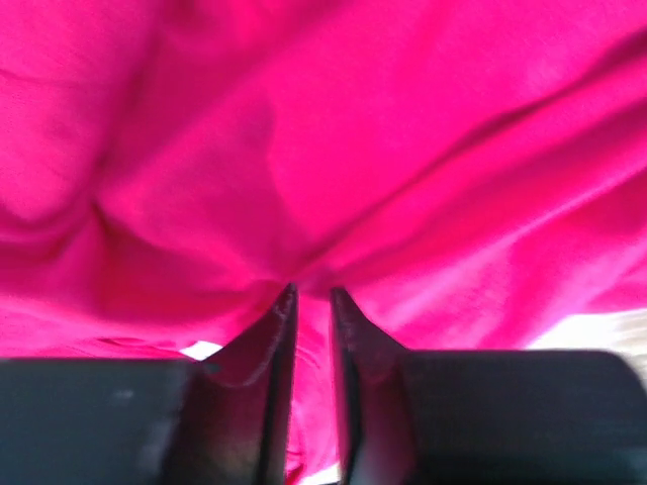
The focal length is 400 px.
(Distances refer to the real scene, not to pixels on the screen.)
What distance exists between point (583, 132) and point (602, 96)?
1.2 centimetres

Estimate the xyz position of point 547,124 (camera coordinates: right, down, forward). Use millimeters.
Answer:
(74, -40, 131)

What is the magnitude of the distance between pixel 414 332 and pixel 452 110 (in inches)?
3.78

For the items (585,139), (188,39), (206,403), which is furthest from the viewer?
(585,139)

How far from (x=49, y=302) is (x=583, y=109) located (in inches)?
7.38

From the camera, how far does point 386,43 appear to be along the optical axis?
0.116 m

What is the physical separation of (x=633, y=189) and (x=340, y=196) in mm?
107

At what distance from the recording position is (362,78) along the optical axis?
0.121 meters

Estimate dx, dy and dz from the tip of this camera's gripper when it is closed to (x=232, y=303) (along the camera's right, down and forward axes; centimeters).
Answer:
(-3.3, 0.5, 0.7)

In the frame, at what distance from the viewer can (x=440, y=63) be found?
121 mm

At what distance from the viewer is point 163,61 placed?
0.371ft

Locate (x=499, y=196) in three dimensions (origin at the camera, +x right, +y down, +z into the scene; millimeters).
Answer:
(62, -17, 139)

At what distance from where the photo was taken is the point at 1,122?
0.107m

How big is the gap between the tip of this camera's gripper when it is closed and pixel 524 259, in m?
0.085

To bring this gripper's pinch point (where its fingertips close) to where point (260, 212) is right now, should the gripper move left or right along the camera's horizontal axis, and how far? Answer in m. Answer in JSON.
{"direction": "left", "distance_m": 0.020}

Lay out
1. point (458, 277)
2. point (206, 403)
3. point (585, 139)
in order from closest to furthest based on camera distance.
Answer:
point (206, 403)
point (585, 139)
point (458, 277)

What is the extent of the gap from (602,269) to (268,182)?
13.0 cm

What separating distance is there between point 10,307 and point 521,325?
193 mm

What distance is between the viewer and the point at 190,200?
0.443ft

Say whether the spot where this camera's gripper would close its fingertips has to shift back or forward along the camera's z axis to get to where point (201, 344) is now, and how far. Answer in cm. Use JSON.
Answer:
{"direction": "forward", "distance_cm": 3.3}

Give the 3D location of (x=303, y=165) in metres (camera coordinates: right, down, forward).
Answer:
(-0.007, -0.027, 0.136)

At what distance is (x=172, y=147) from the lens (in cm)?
12.3

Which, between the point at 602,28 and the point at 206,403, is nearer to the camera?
the point at 206,403

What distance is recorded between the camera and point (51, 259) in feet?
0.427

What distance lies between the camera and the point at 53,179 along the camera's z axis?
0.117 metres

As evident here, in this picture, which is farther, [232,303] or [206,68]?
[232,303]

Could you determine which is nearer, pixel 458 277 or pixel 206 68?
pixel 206 68
